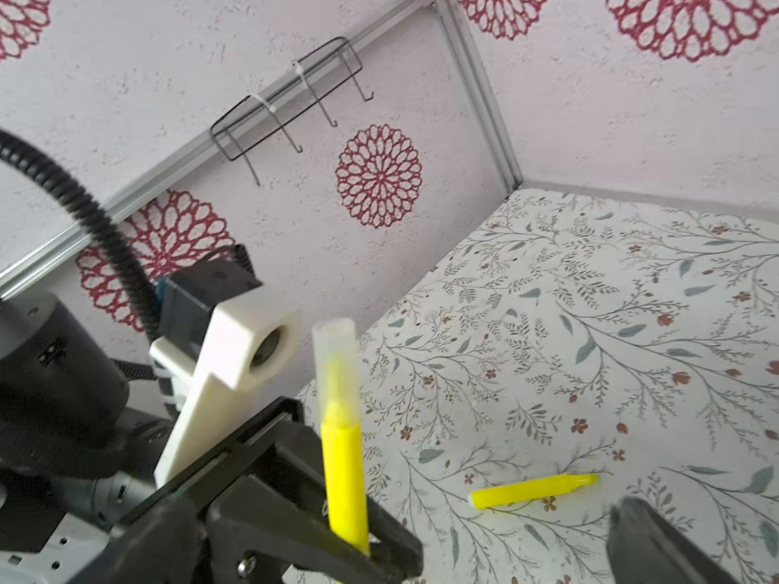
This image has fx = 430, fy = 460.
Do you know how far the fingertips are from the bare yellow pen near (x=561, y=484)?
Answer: 0.359 m.
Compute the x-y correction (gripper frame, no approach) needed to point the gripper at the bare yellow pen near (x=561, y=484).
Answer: Right by 0.143 m; down by 0.248 m.
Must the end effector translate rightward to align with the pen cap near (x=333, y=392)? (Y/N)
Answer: N.
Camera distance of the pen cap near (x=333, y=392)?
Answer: 0.149 m.
